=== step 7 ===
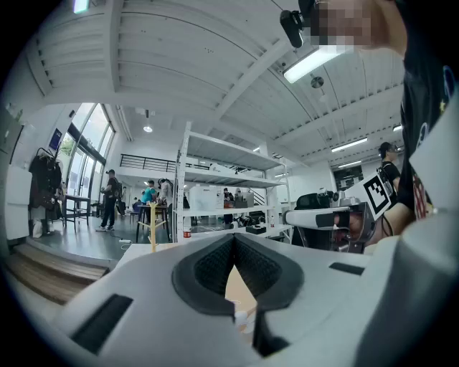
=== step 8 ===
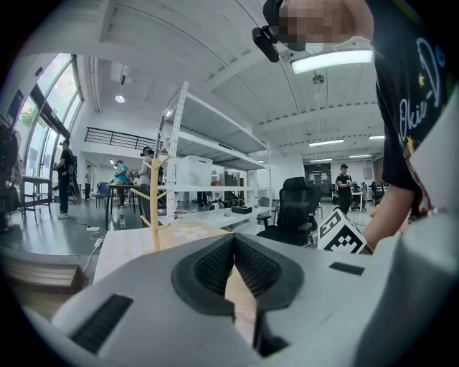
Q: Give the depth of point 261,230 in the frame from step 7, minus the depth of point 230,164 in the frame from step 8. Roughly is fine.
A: -0.4 metres
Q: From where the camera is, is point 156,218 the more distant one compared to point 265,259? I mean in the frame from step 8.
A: yes
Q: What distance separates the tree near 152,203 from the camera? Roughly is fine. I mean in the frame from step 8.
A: ~0.3 metres
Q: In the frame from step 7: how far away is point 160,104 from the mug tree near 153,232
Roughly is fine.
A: ~1.9 metres
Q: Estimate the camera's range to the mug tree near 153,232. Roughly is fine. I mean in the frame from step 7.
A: ~0.4 metres
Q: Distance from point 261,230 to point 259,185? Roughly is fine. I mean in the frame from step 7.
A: ~0.9 metres
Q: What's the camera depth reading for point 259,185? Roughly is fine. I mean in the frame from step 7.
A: ~2.0 metres
